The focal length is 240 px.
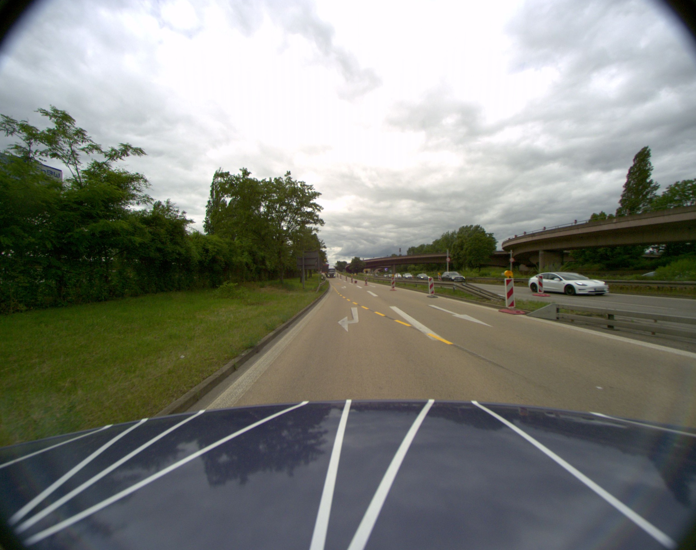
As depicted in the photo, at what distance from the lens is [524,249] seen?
5125 centimetres

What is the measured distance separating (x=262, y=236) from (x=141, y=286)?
10728 mm

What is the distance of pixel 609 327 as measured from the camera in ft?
19.6

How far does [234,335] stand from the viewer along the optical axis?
20.3 feet

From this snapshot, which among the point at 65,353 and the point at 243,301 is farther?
the point at 243,301

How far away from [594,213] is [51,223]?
76.2 metres

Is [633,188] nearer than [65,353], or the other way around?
[65,353]

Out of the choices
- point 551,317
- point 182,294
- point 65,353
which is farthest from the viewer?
point 182,294

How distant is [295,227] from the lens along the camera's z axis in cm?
2287

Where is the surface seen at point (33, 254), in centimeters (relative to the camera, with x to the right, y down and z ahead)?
(-954, -70, 739)

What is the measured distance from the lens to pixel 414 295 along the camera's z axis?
61.3ft

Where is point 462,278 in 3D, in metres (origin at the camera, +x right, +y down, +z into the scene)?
(15.30, 0.07, 33.06)

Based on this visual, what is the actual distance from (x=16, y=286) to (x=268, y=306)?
318 inches

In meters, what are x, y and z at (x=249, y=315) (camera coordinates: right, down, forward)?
(-3.83, 1.43, 9.32)

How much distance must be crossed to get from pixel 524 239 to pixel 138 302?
54.1 meters

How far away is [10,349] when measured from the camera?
187 inches

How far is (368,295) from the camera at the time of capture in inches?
779

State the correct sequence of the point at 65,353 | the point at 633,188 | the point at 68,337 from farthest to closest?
1. the point at 633,188
2. the point at 68,337
3. the point at 65,353

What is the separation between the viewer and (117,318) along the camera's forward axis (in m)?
7.40

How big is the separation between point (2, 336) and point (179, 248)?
798cm

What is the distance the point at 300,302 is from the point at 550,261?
48.3 metres

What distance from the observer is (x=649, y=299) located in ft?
41.3

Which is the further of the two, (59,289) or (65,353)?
(59,289)
